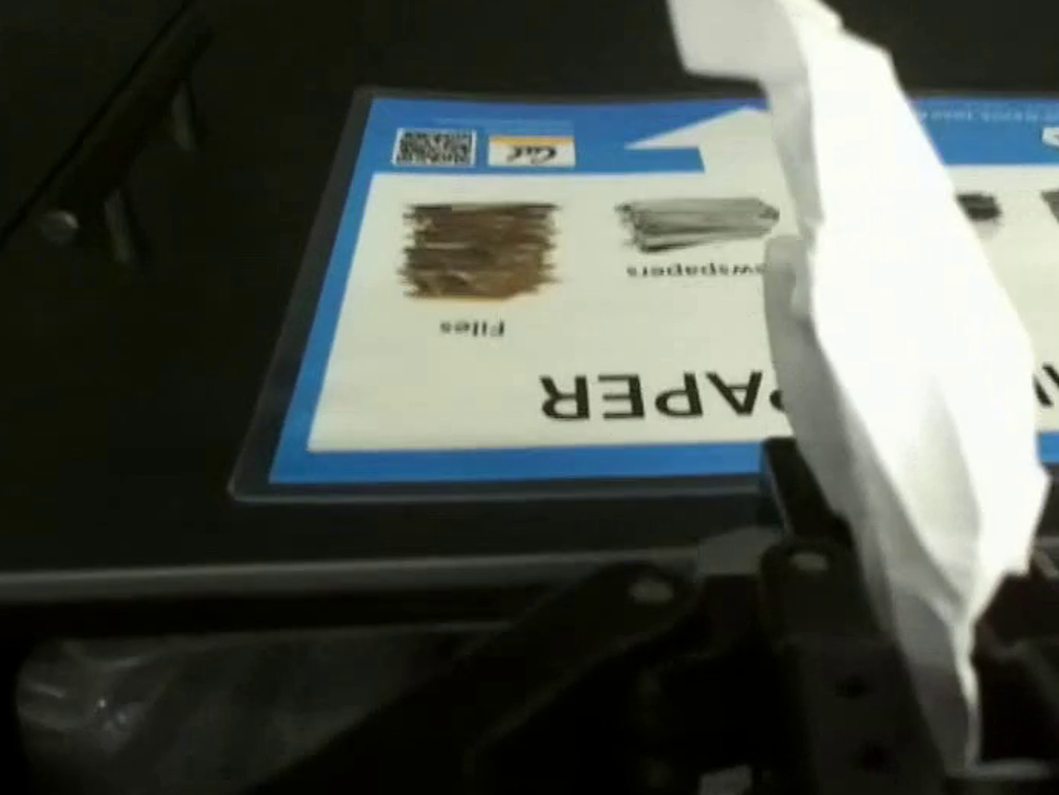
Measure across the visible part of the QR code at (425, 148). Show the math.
True size ≈ 2.9 cm
Endpoints: (394, 148), (475, 148)
Apparent size = 475 - 394 = 81 px
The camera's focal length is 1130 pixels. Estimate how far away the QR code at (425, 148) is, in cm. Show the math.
Distance = focal length × true size / apparent size = 1130 × 2.9 / 81 = 40.5 cm
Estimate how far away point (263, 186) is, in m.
0.37
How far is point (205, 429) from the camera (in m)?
0.26
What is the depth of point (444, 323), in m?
0.30
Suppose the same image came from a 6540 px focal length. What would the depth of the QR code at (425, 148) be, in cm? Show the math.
Distance = focal length × true size / apparent size = 6540 × 2.9 / 81 = 234.1 cm
